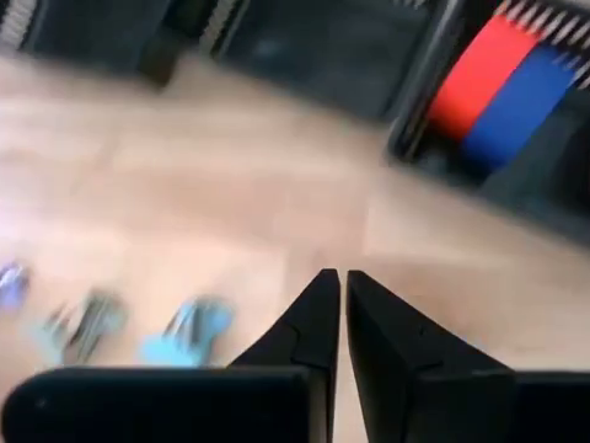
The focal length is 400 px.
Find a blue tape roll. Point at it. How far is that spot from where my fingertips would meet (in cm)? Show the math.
Where the fingertips would meet: pixel (346, 289), depth ≈ 10.9 cm
Blue tape roll: pixel (535, 87), depth ≈ 19.2 cm
Ahead = object depth - fingertip depth = 19.2 - 10.9 = 8.3 cm
Right of the fingertips ≈ 10.0 cm
Down from the fingertips ≈ -8.3 cm
Total distance = √(ahead² + right² + down²) = √(8.3² + 10.0² + (-8.3)²) = 15.4 cm
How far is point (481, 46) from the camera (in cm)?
19.3
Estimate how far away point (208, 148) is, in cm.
27.6
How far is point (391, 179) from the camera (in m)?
0.253
